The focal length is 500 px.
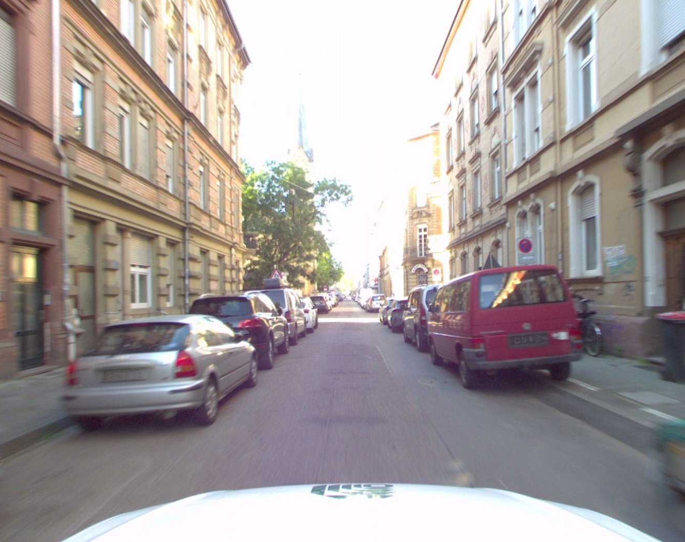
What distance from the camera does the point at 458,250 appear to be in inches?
1037

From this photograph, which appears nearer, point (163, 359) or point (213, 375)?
point (163, 359)

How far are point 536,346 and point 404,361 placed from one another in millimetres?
4256

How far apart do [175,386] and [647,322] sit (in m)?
8.68

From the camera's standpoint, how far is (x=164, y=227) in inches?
679

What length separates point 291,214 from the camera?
1800 inches

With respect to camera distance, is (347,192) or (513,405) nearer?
(513,405)

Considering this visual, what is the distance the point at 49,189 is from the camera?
10.5 meters

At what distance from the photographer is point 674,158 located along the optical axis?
380 inches

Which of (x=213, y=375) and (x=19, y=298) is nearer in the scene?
(x=213, y=375)

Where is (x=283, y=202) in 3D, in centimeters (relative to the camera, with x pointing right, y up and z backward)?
(-514, 581, -4393)

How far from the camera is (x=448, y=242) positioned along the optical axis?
94.5 ft

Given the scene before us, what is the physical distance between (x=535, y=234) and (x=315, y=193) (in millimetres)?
27331

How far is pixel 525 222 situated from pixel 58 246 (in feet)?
44.1

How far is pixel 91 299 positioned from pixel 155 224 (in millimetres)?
4441

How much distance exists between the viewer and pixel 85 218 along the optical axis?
12.6 m

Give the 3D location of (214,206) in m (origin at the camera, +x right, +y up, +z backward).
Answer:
(-5.88, 2.85, -23.20)

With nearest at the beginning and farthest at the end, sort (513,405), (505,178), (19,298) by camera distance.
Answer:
(513,405) < (19,298) < (505,178)

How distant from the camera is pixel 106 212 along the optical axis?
13.1m

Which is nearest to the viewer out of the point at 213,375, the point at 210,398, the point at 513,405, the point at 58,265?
the point at 210,398

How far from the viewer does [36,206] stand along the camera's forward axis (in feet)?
35.6

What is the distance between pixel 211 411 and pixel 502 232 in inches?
593

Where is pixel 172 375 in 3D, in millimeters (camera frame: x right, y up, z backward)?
(-1967, -1196, -5791)
